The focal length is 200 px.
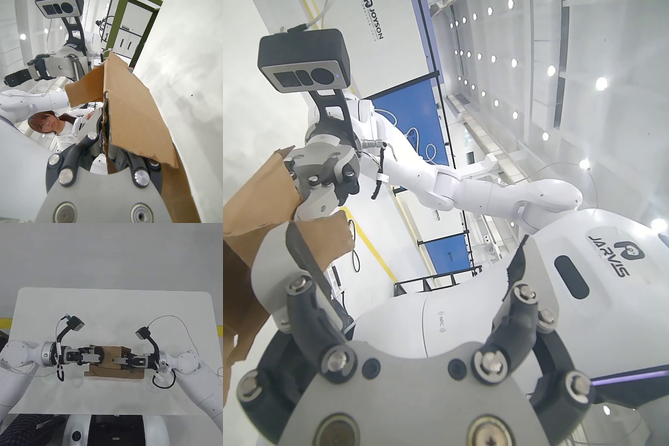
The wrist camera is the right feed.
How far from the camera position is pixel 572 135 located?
4.549 metres

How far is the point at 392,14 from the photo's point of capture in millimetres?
2003

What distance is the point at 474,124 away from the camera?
6732mm

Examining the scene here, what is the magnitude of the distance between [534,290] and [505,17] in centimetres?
699.1

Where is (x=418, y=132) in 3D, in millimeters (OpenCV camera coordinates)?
(-403, -1311, 2905)

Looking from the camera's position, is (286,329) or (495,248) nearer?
(286,329)

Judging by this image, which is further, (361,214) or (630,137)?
(630,137)

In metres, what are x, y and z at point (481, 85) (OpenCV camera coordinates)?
(1.111, -4.249, 6.407)

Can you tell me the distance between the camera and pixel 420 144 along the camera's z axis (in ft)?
9.914

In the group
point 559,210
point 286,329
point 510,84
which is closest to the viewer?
point 286,329

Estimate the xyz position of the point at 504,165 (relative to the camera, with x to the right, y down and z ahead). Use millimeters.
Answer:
(1647, -1646, 6060)

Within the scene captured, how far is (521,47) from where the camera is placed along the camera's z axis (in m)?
4.808

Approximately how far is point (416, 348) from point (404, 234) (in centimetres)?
332.9

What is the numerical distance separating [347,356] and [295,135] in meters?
0.537

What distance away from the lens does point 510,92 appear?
5.680 m

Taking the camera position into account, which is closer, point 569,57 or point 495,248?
point 569,57

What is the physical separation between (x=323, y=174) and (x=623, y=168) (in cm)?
506.4

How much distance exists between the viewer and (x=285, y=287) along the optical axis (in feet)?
0.232

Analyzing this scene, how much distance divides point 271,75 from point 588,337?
1.410 ft

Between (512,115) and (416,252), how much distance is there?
4.760 meters

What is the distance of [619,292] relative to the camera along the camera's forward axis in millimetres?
258

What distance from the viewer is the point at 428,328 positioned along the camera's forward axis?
37.3cm

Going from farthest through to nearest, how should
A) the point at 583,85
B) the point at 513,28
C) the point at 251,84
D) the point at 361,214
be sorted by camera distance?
the point at 513,28, the point at 583,85, the point at 361,214, the point at 251,84
